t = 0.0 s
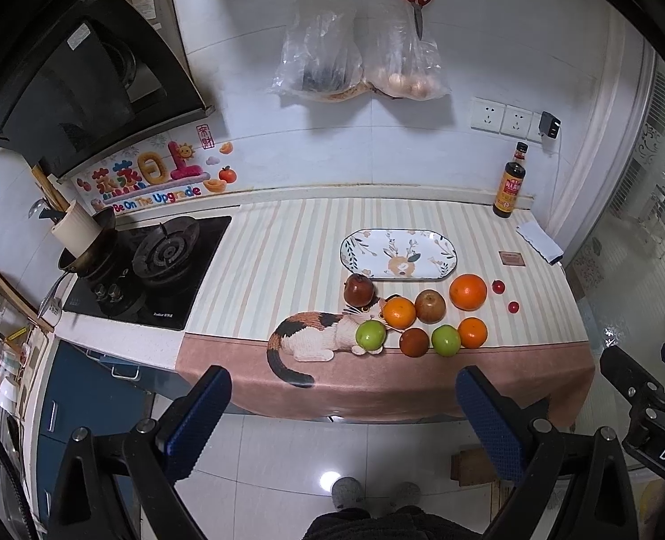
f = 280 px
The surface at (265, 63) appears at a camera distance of 0.513 m.
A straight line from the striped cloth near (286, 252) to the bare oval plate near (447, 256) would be 0.404 m long.
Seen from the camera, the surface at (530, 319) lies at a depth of 0.505 m.
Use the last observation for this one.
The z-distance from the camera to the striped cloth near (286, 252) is 0.704 m.
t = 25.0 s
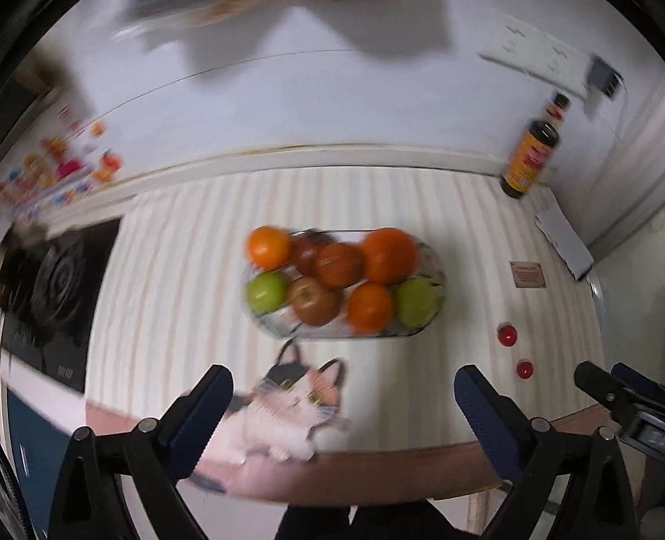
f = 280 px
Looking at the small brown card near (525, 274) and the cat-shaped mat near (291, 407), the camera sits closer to the cat-shaped mat.
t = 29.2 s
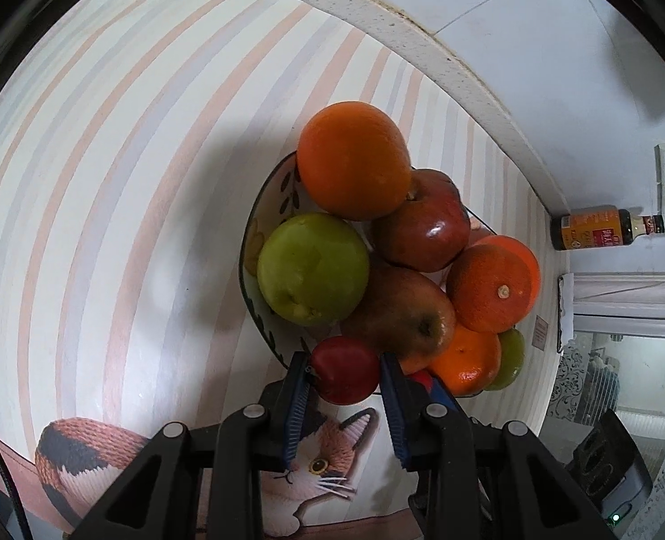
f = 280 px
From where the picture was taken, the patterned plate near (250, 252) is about 0.132 m away.
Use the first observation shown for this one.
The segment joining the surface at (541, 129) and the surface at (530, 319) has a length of 0.520 m.
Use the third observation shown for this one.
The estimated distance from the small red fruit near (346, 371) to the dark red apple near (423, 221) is 0.087 m.
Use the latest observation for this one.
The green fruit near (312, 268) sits 0.112 m from the camera.
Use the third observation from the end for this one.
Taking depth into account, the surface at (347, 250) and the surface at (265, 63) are 0.521 m apart.
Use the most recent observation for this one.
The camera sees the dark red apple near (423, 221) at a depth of 0.140 m.
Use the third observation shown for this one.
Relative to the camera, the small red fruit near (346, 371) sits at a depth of 0.106 m.
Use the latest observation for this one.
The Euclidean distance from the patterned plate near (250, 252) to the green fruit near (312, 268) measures 0.039 m.
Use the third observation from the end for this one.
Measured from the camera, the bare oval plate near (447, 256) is 0.623 m away.
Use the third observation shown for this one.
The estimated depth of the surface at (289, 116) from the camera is 0.175 m.
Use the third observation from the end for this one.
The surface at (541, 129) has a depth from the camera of 0.514 m.
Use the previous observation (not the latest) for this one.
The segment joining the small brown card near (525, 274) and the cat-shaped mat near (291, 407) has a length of 0.428 m.
